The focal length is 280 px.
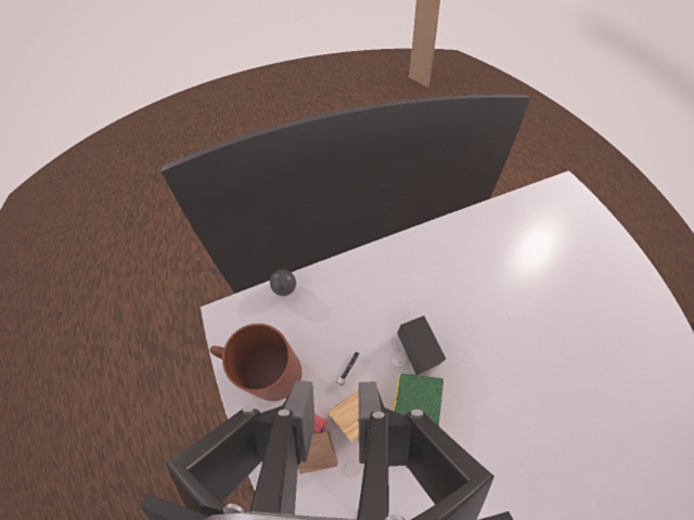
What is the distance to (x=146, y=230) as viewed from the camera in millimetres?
1558

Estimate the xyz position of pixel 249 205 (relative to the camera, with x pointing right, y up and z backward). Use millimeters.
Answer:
(-231, 130, -640)

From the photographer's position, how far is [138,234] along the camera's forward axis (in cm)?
153.9

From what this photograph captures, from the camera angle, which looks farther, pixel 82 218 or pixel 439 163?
pixel 82 218

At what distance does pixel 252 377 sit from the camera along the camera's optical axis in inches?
14.83

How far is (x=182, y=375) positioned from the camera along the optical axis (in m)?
1.054

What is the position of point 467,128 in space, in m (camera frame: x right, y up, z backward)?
(0.362, 0.395, -0.735)

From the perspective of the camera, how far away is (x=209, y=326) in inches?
16.76

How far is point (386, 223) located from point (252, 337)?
2.216 ft

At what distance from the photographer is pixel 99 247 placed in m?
1.486

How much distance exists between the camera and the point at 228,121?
234.0 cm

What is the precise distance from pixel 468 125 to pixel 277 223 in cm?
62.7

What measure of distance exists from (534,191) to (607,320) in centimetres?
37.9

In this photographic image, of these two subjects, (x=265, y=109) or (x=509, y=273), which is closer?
(x=509, y=273)

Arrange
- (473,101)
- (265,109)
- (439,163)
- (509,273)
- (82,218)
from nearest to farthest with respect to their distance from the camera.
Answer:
1. (509,273)
2. (473,101)
3. (439,163)
4. (82,218)
5. (265,109)

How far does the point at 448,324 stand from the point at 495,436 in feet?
0.640

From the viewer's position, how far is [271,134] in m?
0.525
